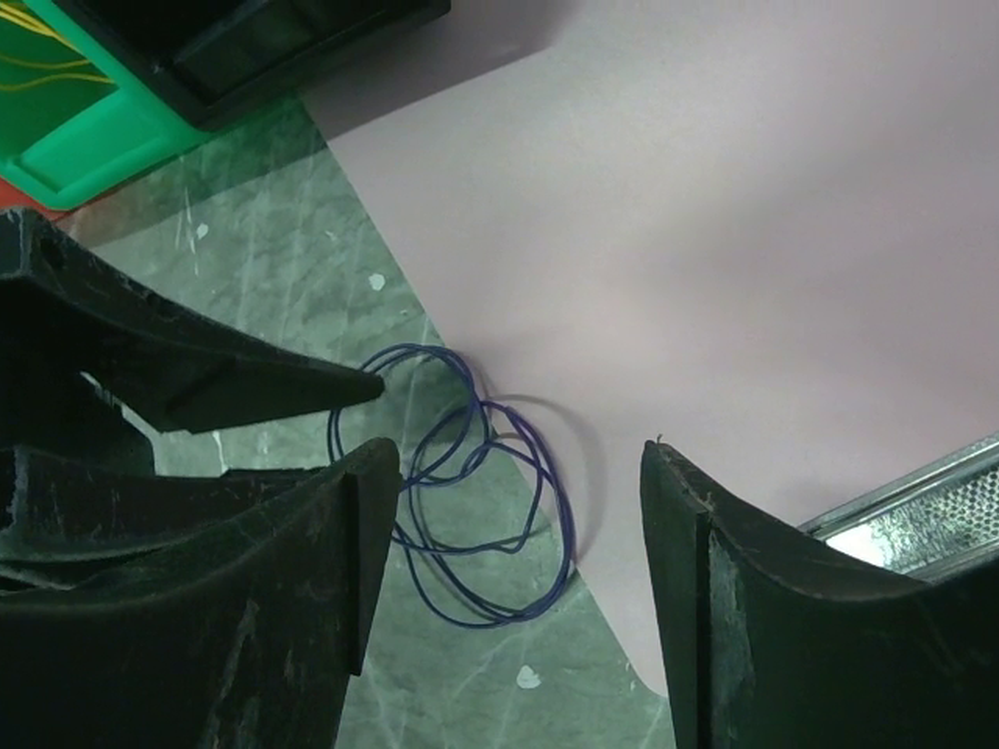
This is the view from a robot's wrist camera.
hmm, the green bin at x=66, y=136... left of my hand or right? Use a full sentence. The side of the gripper that the green bin at x=66, y=136 is on is the left.
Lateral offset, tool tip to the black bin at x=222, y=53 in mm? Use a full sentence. For the fingers to line up with the black bin at x=222, y=53, the hand should shift 103 millimeters left.
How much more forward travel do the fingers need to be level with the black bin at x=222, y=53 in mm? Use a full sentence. For the fingertips to be even with the black bin at x=222, y=53, the arm must advance 144 millimeters.
